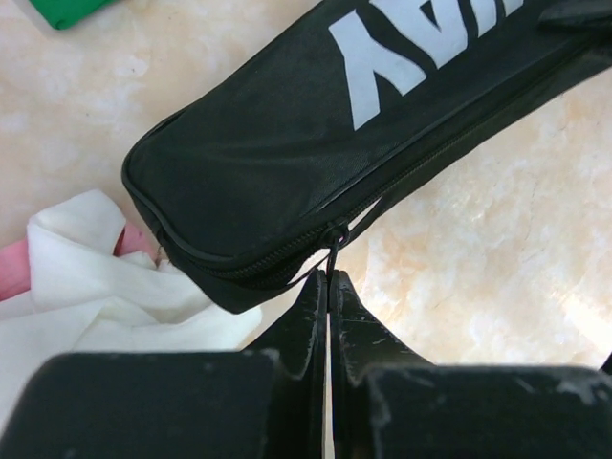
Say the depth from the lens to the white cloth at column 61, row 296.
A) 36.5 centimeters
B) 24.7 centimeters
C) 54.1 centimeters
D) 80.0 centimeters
B)
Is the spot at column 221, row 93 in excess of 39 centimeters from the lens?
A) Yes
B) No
B)
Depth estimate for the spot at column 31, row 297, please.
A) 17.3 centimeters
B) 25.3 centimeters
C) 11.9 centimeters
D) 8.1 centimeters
B)
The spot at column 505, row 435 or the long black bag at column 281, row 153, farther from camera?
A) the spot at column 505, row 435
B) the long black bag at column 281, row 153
B)
